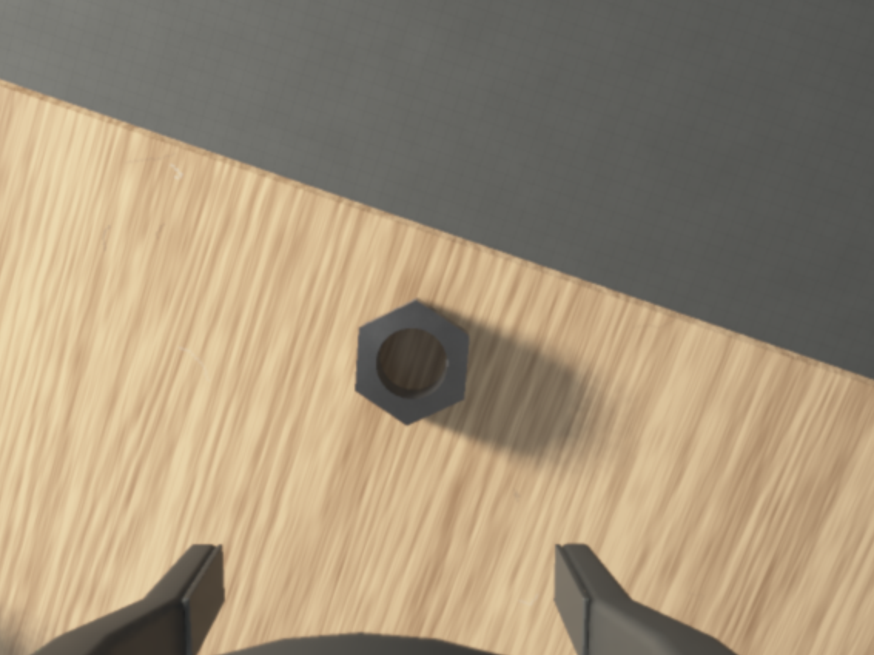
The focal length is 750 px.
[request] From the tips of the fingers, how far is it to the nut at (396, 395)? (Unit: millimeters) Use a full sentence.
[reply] Distance from the claw tips to the nut at (396, 395) is estimated at 73 millimetres.
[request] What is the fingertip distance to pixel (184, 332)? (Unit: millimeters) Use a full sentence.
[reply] The distance from the fingertips to pixel (184, 332) is 118 millimetres.
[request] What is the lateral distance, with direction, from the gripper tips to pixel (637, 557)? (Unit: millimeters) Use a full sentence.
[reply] Compared with the fingertips, pixel (637, 557) sits off to the side by 77 millimetres right.
